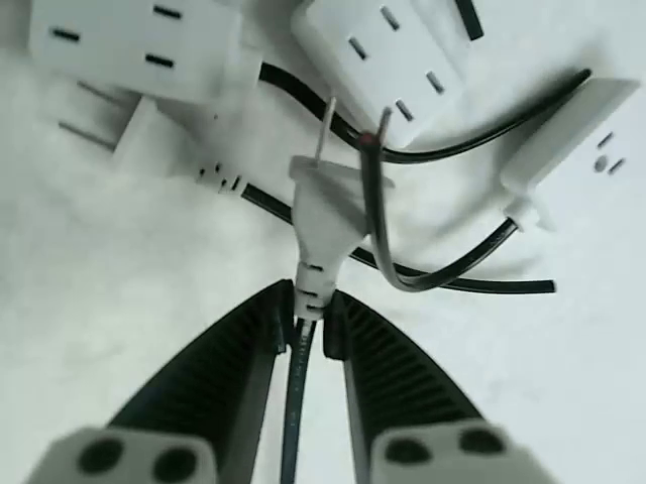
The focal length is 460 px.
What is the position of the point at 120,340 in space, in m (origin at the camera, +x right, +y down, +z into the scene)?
(-0.066, 0.035, 0.155)

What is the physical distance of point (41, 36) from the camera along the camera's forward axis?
0.364 feet

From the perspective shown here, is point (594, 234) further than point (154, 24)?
Yes

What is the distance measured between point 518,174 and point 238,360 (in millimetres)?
119

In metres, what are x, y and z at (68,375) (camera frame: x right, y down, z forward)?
(-0.083, 0.047, 0.154)

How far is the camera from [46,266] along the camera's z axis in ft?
0.471

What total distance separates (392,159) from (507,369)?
0.367 ft

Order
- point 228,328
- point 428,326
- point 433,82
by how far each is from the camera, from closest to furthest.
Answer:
point 228,328 < point 433,82 < point 428,326

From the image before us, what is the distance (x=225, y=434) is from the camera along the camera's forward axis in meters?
0.081

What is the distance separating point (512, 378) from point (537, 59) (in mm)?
133

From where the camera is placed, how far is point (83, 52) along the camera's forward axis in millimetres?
115

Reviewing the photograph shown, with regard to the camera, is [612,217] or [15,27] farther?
[612,217]

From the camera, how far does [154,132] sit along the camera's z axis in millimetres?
136

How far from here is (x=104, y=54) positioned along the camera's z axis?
0.116m

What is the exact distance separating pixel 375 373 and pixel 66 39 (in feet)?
0.356

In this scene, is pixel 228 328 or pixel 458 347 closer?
pixel 228 328

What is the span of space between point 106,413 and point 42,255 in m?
0.060

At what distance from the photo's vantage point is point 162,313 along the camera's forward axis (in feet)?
0.514

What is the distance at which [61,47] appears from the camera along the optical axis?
11.3cm

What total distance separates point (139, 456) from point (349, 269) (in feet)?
0.360

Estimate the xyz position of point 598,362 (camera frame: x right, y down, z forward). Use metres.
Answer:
(0.132, 0.059, 0.216)

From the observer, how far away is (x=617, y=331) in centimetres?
21.4

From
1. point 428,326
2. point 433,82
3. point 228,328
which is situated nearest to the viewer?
point 228,328
